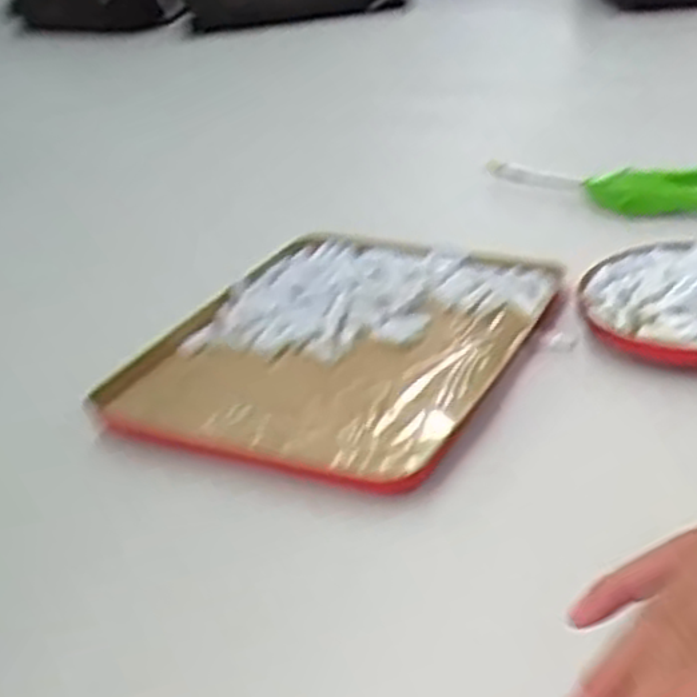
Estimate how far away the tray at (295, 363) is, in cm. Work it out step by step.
Opposite edges: (88, 402), (562, 273)
Actual size ≈ 28.8 cm
Size in the image = √((562 − 88)² + (402 − 273)²) = 491 px
Focal length ≈ 950 px
Distance = focal length × actual size / size in the image = 950 × 28.8 / 491 = 55.7 cm
